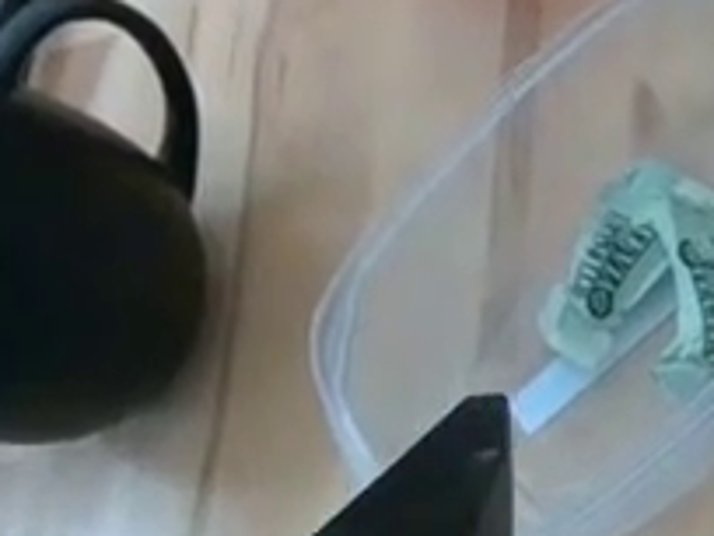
Q: Looking at this photo, would you say pixel <187, 268> is nearer to the camera than pixel <663, 499>? Write 1 for yes and 0 for no.
A: 0
Q: Pixel <215, 320> is how far from the camera?
A: 376 mm
Q: Figure out whether pixel <694, 229> or pixel <544, 236> is nearer the camera.
A: pixel <694, 229>
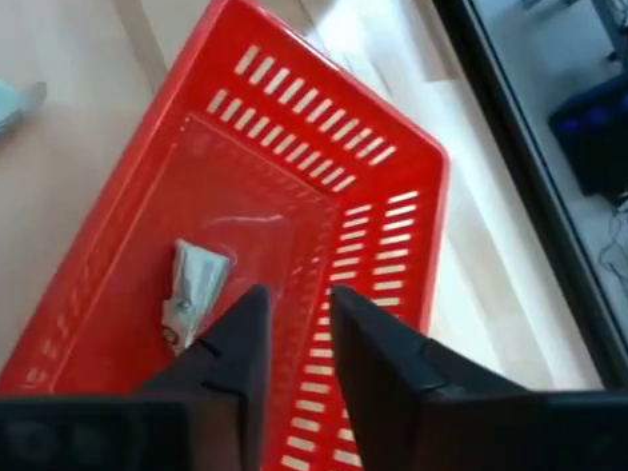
Q: Looking at this photo, would you say the red basket at <284, 196> is nearer to the camera than pixel <570, 360>? Write 1 for yes and 0 for no.
A: 1
Q: Pixel <90, 391> is how far from the camera?
A: 135 mm
Q: Figure out whether pixel <38, 46> or pixel <556, 151> is nearer the camera.
A: pixel <38, 46>
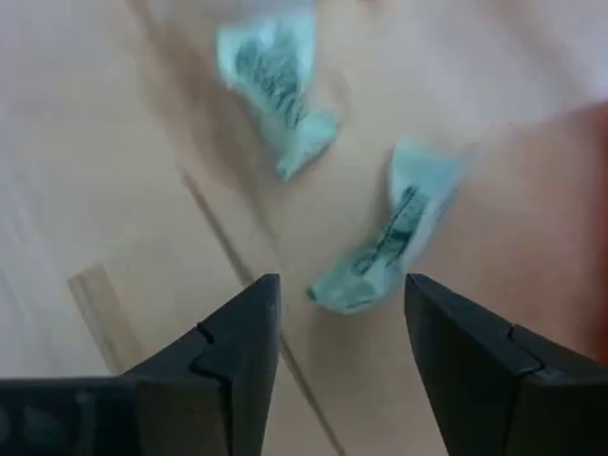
Q: Pixel <247, 209> is how far from the camera?
A: 127 mm
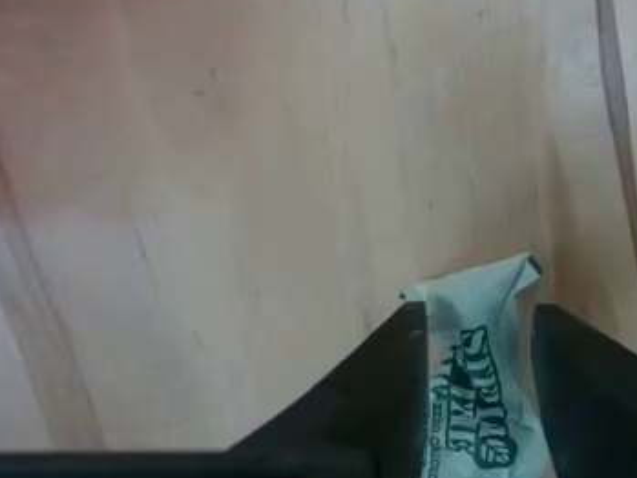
Q: The small pale green-and-white crumpled wrapper at <482, 407> is how far from the camera?
A: 109 mm
